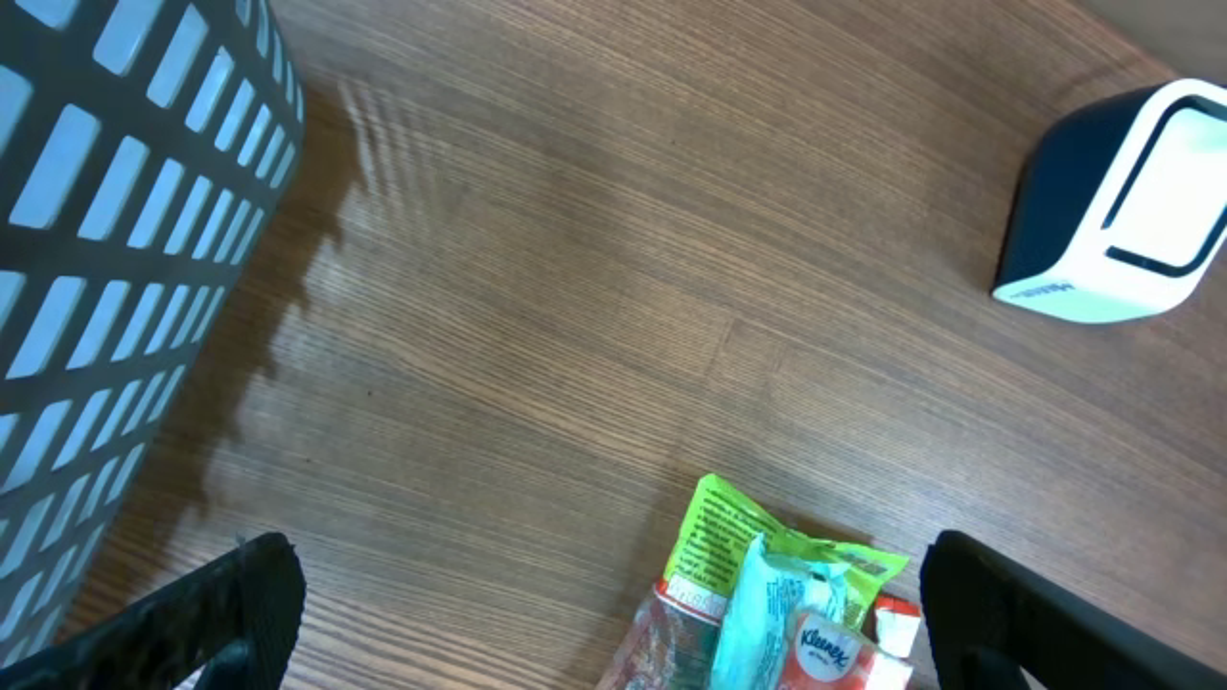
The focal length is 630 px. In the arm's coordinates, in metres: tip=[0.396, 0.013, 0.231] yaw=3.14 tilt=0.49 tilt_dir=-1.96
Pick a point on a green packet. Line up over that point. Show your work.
Green packet: pixel (725, 520)
Spot straight below the gripper: (523, 407)
Gap right in the image ≈ 0.108 m
Gap up in the image ≈ -0.061 m
Image right, in the arm's axes = (cos(yaw), sin(yaw)) = (cos(3.14), sin(3.14)) = (-1.000, 0.002)
Image up, in the arm's axes = (-sin(yaw), cos(yaw)) = (-0.002, -1.000)
Move = gap right · image right + gap up · image up = 0.108 · (-1.000, 0.002) + (-0.061) · (-0.002, -1.000) = (-0.108, 0.061) m
Goal = tip + move = (0.396, 0.013) + (-0.108, 0.061) = (0.288, 0.074) m
Length of the move = √((-0.108)² + 0.061²) = 0.124 m
Lined up already (within 0.02 m)? 0.124 ≥ 0.02, so no
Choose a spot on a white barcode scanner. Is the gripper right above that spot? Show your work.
White barcode scanner: pixel (1114, 240)
Spot straight below the gripper: (523, 407)
Gap right in the image ≈ 0.309 m
Gap up in the image ≈ 0.091 m
Image right, in the arm's axes = (cos(yaw), sin(yaw)) = (cos(3.14), sin(3.14)) = (-1.000, 0.002)
Image up, in the arm's axes = (-sin(yaw), cos(yaw)) = (-0.002, -1.000)
Move = gap right · image right + gap up · image up = 0.309 · (-1.000, 0.002) + 0.091 · (-0.002, -1.000) = (-0.309, -0.090) m
Goal = tip + move = (0.396, 0.013) + (-0.309, -0.090) = (0.087, -0.077) m
Length of the move = √((-0.309)² + (-0.090)²) = 0.322 m
Lined up (within 0.02 m)? 0.322 ≥ 0.02, so no
